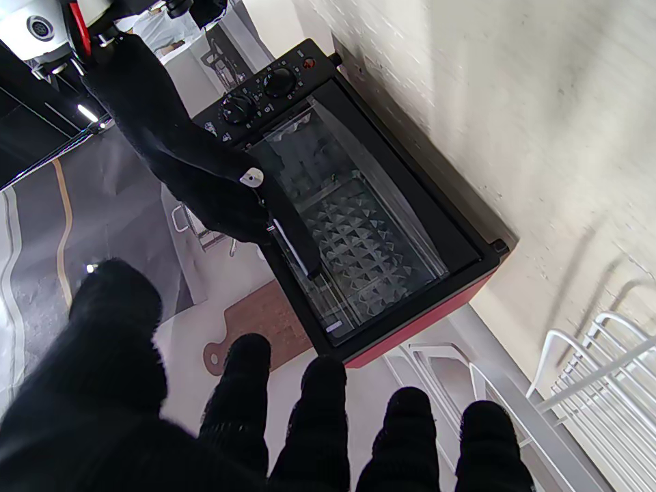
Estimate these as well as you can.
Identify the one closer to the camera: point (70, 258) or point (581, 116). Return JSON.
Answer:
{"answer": "point (581, 116)"}
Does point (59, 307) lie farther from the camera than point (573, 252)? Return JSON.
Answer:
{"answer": true}
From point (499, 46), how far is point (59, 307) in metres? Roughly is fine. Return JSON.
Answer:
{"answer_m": 1.04}
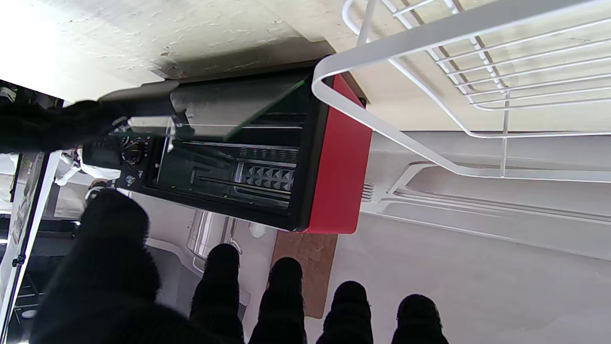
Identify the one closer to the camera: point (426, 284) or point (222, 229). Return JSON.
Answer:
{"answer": "point (426, 284)"}
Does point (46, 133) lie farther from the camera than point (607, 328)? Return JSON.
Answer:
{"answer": false}
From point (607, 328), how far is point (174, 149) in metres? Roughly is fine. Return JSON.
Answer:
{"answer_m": 0.62}
